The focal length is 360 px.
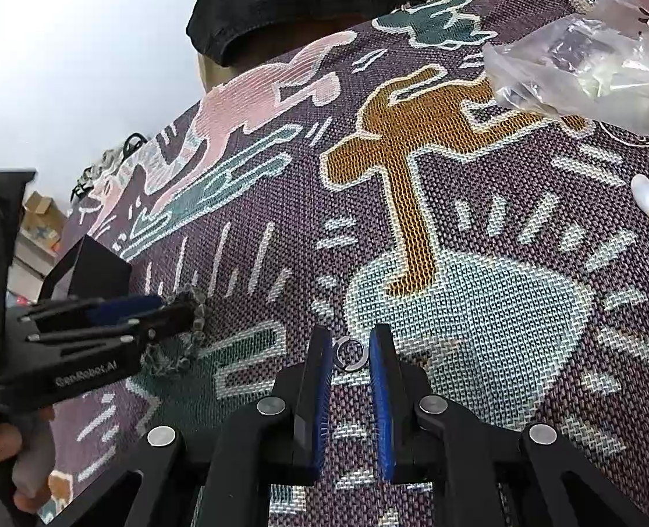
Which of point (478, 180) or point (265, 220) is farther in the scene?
point (265, 220)

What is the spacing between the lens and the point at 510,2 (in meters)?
0.237

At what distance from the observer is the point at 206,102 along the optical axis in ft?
1.244

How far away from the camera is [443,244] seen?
166 mm

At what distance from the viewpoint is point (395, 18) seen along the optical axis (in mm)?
293

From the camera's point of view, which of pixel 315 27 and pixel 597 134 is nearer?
pixel 597 134

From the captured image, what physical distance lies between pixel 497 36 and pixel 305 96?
18.8 cm

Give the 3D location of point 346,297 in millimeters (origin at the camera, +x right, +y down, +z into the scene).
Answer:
(11, 17, 180)

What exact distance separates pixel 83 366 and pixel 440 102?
0.259 m

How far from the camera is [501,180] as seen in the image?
0.167 m

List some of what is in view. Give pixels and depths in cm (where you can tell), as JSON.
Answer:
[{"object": "bracelet", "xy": [188, 345]}, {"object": "small silver ring", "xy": [350, 353]}, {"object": "black box", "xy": [92, 262], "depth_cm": 27.0}]

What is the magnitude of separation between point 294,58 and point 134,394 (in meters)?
0.348

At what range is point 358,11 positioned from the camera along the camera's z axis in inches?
17.67

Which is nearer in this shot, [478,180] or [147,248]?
[478,180]

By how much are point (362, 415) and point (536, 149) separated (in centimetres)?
16.3

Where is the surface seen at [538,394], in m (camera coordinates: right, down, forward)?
(0.079, 0.050, 0.111)

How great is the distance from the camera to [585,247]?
0.127m

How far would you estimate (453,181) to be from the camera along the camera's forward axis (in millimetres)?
181
